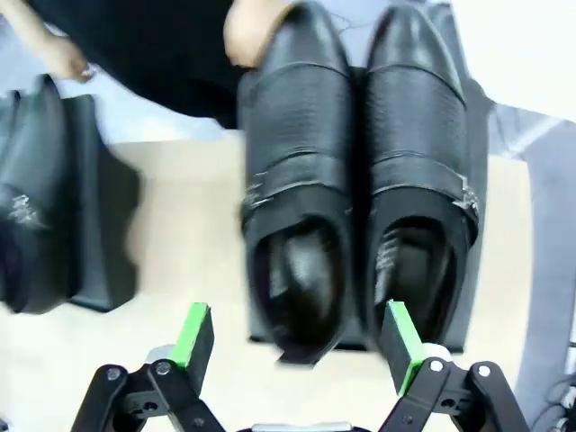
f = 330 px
From the camera, how far is pixel (116, 194) (cm)?
34.7
From where this photo was taken, how far away is pixel (172, 338) (cm)?
37.3
Work out how far pixel (172, 338) is from pixel (13, 144). (Unit: cm)
30.0
What's the camera depth reading for pixel (317, 386) (cm)?
33.7
In the actual world, pixel (517, 49) is how far from pixel (317, 386) (cm)?
52.7
